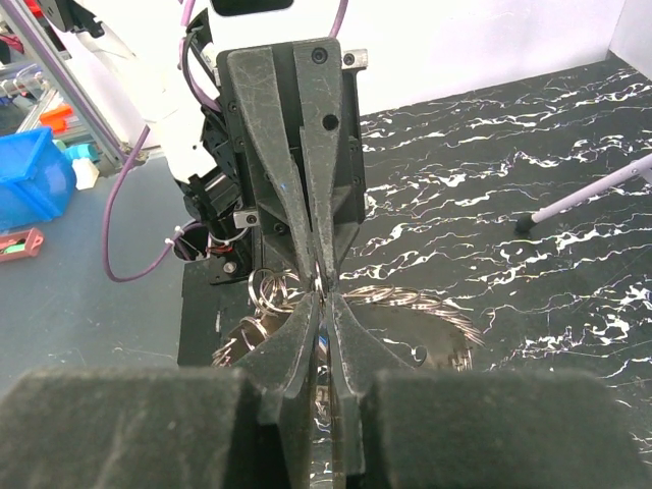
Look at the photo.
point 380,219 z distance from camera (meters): 0.618
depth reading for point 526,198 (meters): 0.595
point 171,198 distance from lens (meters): 0.741
